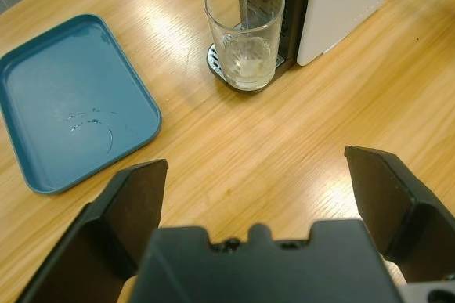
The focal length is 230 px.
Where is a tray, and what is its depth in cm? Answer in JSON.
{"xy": [79, 109], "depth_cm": 29.6}
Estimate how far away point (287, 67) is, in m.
0.304
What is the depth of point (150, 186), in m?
0.103
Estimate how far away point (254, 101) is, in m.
0.301
